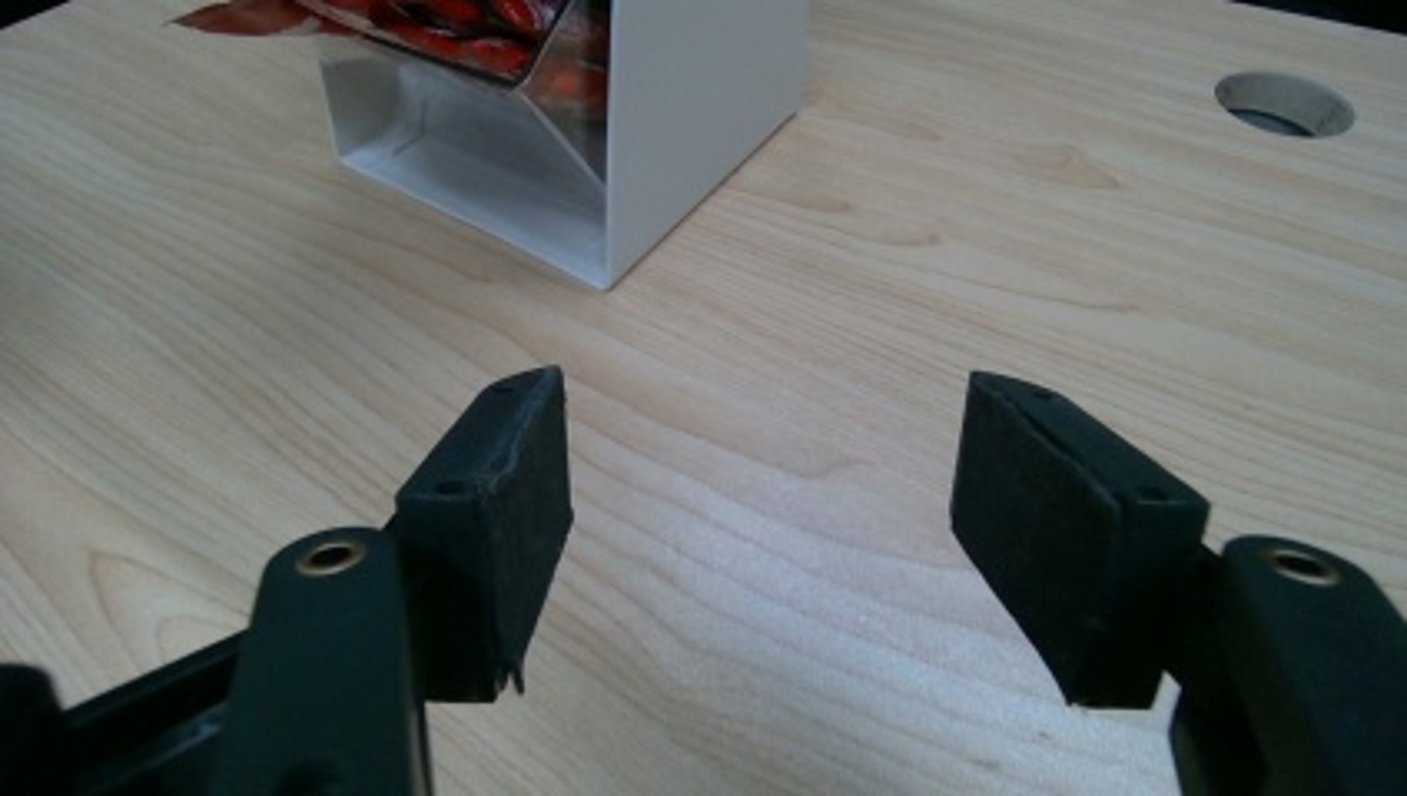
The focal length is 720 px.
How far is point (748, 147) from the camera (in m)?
0.271
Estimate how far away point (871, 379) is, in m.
0.210
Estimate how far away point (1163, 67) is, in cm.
31.0
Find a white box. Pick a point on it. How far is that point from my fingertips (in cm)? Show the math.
Where the fingertips would meet: pixel (759, 439), depth: about 11.2 cm
White box: pixel (539, 177), depth: about 27.0 cm
Forward = object depth - fingertip depth = 27.0 - 11.2 = 15.8 cm
Right of the fingertips: about -7.0 cm
Down from the fingertips: about -8.9 cm
Straight-line distance = sqrt(forward^2 + right^2 + down^2) = sqrt(15.8^2 + (-7.0)^2 + (-8.9)^2) = 19.4 cm
